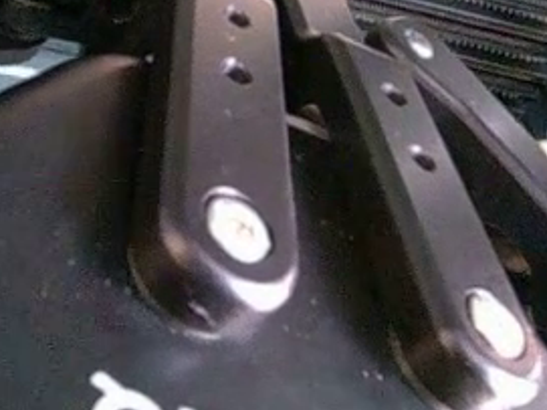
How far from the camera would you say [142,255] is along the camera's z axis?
6.3 centimetres

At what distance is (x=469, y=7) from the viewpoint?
17.3 cm

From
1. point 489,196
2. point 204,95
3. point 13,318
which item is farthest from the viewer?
point 489,196

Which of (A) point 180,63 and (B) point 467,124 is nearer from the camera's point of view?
(A) point 180,63

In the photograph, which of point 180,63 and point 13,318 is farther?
point 180,63

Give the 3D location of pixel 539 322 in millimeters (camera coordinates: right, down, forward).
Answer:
(29, 13, 97)

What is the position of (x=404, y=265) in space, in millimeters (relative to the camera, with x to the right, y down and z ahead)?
(11, 5, 75)

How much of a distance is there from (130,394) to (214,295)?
1.0 centimetres

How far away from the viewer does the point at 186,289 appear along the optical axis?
0.201 feet

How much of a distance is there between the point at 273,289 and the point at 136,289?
0.035 ft

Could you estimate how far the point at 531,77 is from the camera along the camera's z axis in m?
0.185

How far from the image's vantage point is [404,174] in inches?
3.24

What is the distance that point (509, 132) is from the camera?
111mm

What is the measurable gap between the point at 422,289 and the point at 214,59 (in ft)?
0.097

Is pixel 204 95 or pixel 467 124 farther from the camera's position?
pixel 467 124

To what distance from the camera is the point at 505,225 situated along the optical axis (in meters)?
0.104

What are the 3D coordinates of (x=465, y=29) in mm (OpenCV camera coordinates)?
(40, -37, 176)

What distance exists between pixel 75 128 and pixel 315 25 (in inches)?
1.70

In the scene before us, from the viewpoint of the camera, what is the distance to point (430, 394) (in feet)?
0.232

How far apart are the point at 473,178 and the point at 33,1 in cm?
6.1

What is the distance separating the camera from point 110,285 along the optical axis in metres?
0.061

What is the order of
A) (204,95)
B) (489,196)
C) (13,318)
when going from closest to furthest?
(13,318) < (204,95) < (489,196)
